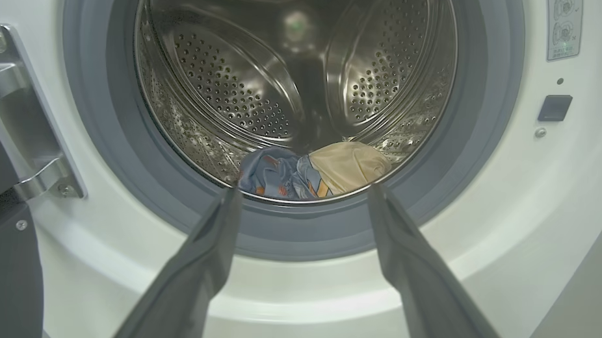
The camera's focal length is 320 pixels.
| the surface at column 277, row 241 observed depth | 32.5 centimetres. |
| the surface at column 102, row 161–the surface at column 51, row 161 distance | 3.3 centimetres. |
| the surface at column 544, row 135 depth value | 25.3 centimetres. |
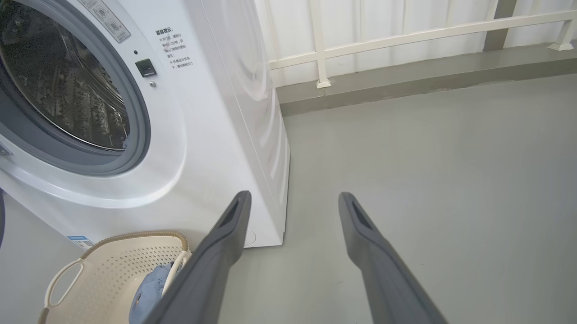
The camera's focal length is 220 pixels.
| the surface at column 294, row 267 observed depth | 50.6 centimetres. |
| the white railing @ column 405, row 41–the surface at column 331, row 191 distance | 81.0 centimetres. |
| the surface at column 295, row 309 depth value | 43.7 centimetres. |
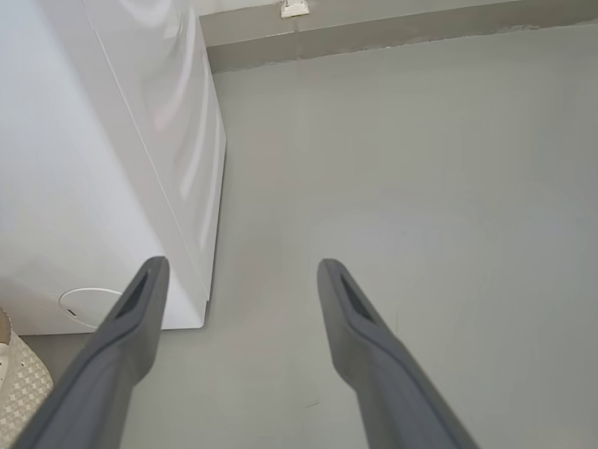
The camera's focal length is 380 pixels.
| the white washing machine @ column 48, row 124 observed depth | 22.6 centimetres. |
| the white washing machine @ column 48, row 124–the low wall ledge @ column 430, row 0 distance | 96.6 centimetres. |
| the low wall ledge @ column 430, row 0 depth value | 92.5 centimetres. |
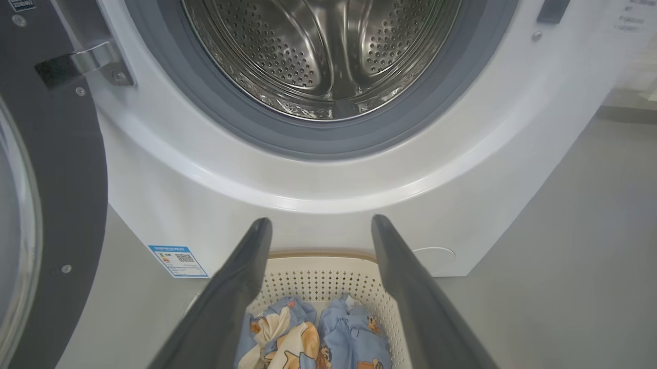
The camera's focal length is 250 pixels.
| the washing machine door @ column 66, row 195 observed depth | 19.3 centimetres. |
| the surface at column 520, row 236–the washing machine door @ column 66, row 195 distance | 76.9 centimetres. |
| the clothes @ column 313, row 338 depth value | 35.5 centimetres. |
